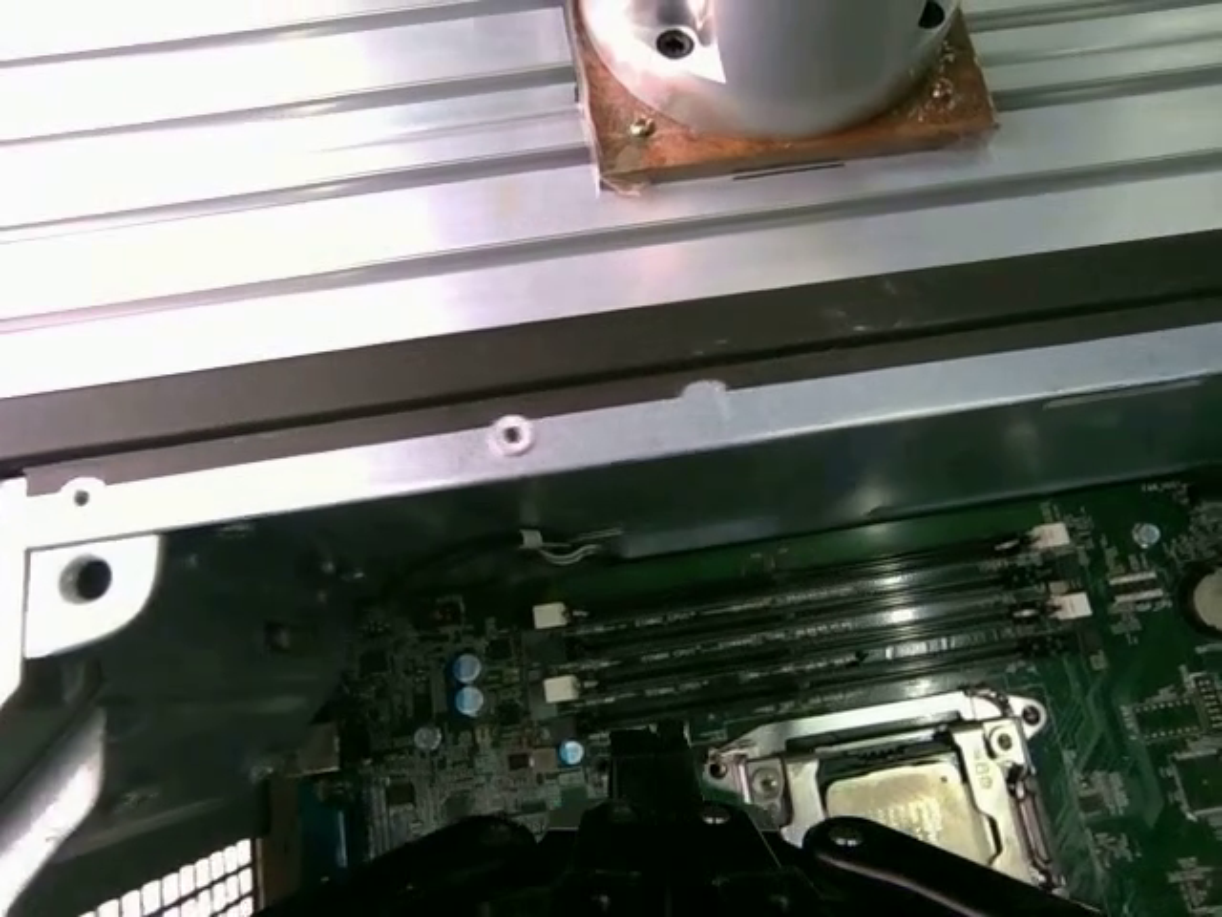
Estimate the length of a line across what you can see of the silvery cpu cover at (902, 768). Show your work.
Real size ≈ 8.5 cm
Endpoints: (737, 739), (1038, 793)
Apparent size = √((1038 - 737)² + (793 - 739)²) = 306 px
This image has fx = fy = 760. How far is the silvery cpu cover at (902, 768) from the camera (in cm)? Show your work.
Depth = focal length × real size / apparent size = 760 × 8.5 / 306 = 21.1 cm
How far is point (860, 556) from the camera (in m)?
0.232
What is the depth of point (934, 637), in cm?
22.6
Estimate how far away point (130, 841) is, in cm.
13.4
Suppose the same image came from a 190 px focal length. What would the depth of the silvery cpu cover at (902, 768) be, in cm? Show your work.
Depth = focal length × real size / apparent size = 190 × 8.5 / 306 = 5.3 cm
